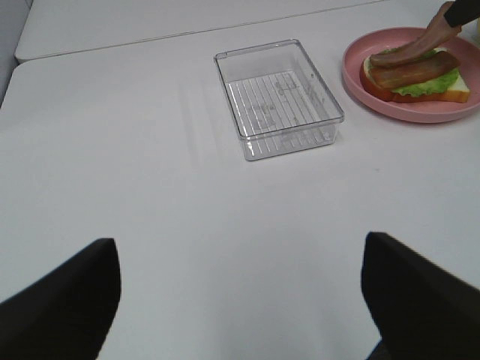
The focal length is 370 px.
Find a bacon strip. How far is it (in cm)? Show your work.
Position in the image: (418, 71)
Opposite edges: (374, 80), (458, 60)
Apparent span = √((458 - 374)² + (80 - 60)²) = 86 px
True span ≈ 12.3 cm
Depth = focal length · true span / apparent span = 370 · 12.3 / 86 = 52.9 cm
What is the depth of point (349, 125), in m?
0.51
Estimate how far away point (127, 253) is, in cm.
40.1
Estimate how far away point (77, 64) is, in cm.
65.1
